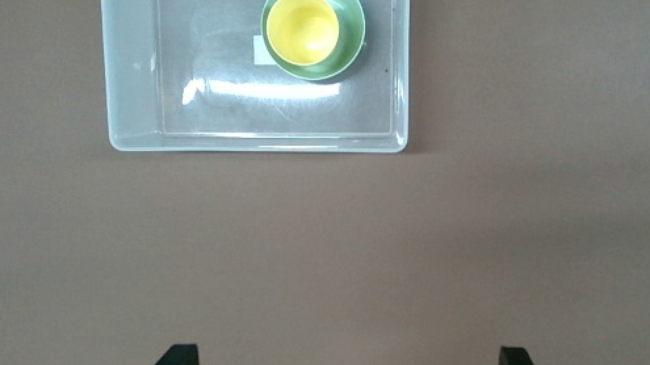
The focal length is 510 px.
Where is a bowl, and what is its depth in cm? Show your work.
Position in the image: (348, 49)
Edge pixels: (261, 26), (364, 26)
Span in the image = 364 - 261 = 103 px
Real span: about 11.7 cm
Depth = focal length * real span / span in the image = 510 * 11.7 / 103 = 57.9 cm
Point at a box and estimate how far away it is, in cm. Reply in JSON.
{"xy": [208, 11], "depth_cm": 62.1}
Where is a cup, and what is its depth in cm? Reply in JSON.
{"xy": [305, 25], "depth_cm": 55.6}
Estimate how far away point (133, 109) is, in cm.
58.7
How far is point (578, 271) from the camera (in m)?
0.658
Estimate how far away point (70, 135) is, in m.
0.642
